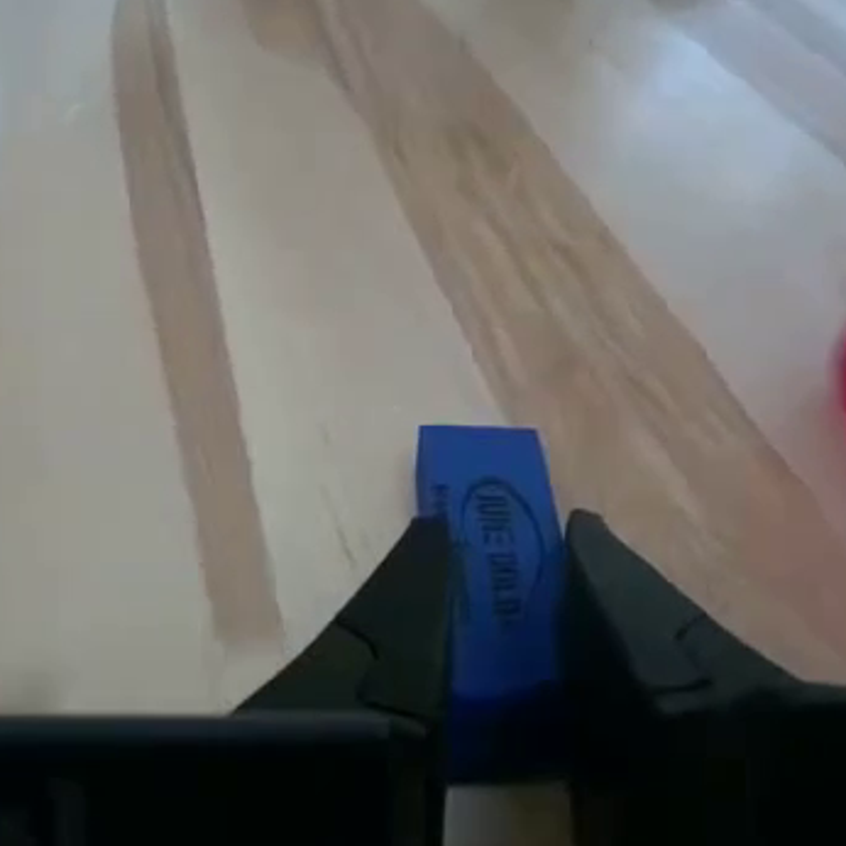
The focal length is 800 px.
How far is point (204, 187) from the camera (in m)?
0.181
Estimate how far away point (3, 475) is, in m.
0.124
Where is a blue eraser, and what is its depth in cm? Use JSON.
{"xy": [490, 563], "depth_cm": 10.1}
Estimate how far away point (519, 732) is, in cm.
9.0
